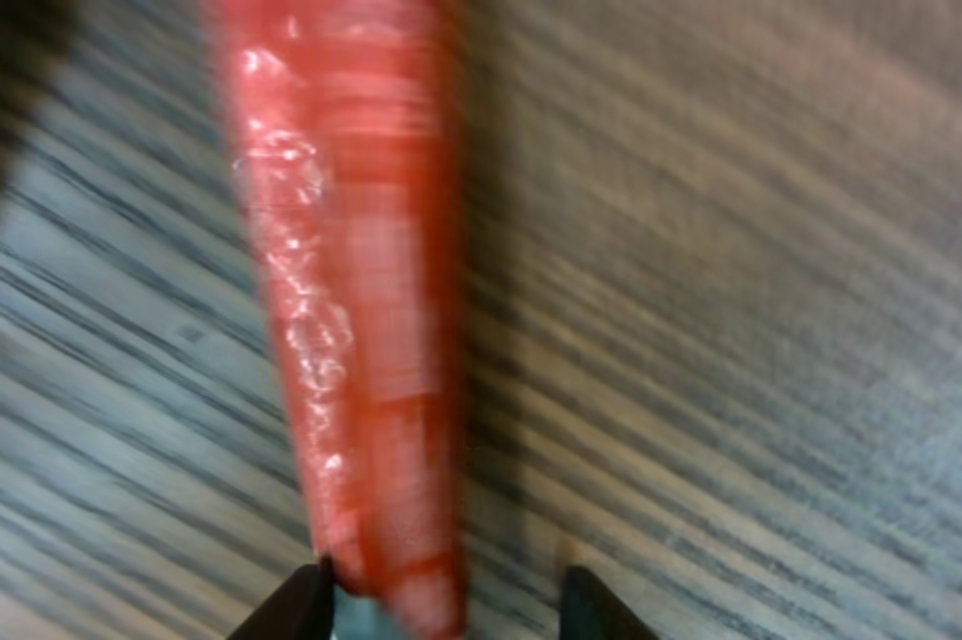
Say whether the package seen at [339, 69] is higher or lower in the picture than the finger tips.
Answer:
higher
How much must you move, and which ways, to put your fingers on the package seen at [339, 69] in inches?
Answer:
0 inches to the left, 3 inches up and 0 inches forward
